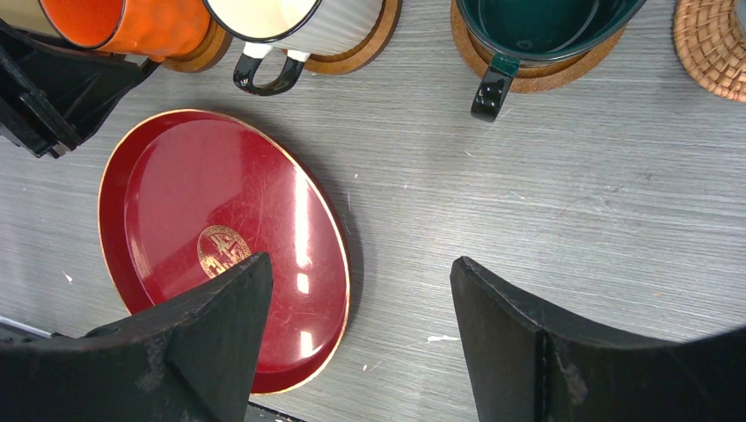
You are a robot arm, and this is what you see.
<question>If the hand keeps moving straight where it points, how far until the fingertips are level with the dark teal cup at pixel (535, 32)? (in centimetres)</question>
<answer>17</answer>
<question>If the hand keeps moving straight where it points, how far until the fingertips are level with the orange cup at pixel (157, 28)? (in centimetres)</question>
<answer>20</answer>
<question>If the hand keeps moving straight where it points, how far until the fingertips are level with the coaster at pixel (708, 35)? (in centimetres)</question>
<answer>14</answer>
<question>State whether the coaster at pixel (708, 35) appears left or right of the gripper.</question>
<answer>right</answer>
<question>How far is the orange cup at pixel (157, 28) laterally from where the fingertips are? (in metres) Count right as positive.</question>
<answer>-0.15</answer>
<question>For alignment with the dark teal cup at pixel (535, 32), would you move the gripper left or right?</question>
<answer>right</answer>
